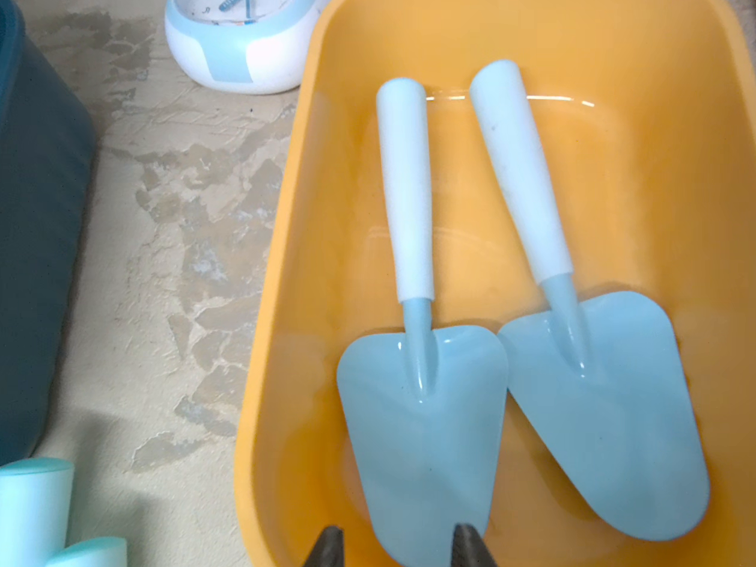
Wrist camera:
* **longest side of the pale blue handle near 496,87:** 0.103 m
